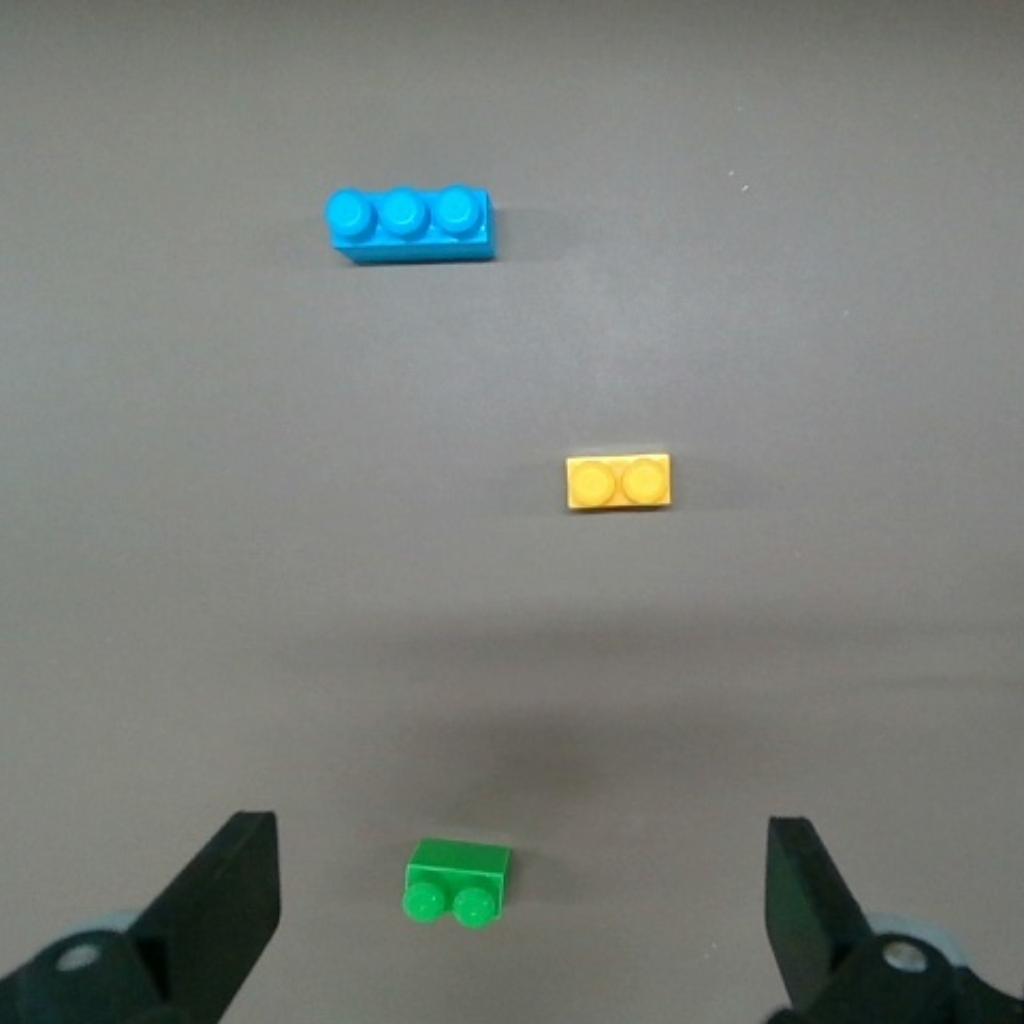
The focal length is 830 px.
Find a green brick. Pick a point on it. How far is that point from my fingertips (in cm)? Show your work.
Where the fingertips would meet: at (526, 833), depth ≈ 16.4 cm
Green brick: at (457, 880), depth ≈ 52.6 cm
Forward = object depth - fingertip depth = 52.6 - 16.4 = 36.2 cm
Right of the fingertips ≈ -6.7 cm
Down from the fingertips ≈ 16.7 cm
Distance = sqrt(forward^2 + right^2 + down^2) = sqrt(36.2^2 + (-6.7)^2 + 16.7^2) = 40.4 cm
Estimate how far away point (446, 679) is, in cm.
55.4
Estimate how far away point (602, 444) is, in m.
0.538
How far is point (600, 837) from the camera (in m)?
0.562
